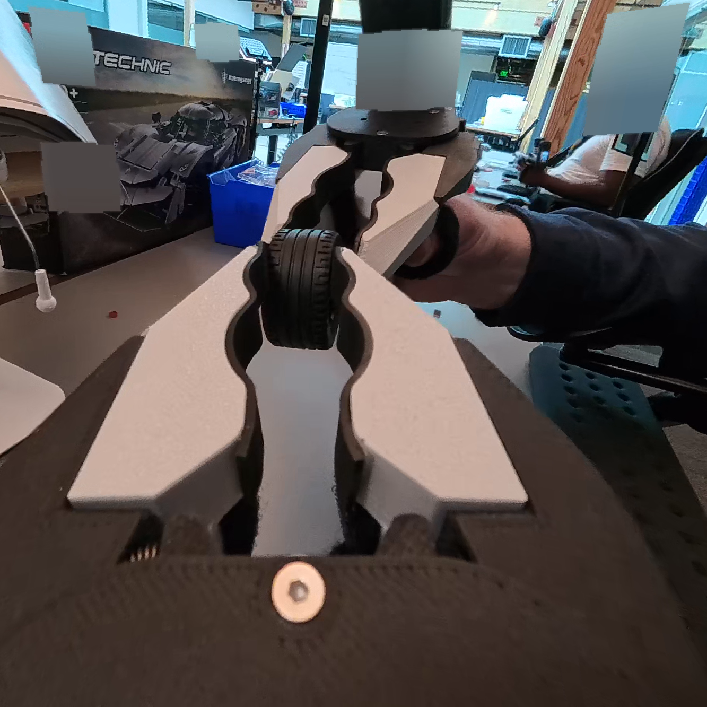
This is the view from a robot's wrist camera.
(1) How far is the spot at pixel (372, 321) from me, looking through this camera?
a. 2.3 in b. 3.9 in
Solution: b
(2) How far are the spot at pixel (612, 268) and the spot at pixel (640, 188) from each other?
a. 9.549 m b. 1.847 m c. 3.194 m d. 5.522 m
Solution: b
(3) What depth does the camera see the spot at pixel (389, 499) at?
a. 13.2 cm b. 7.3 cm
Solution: b
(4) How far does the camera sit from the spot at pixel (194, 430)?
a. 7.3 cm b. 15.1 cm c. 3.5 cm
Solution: a
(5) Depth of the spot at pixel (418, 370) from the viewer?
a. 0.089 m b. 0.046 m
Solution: a
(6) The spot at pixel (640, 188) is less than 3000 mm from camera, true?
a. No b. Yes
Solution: b
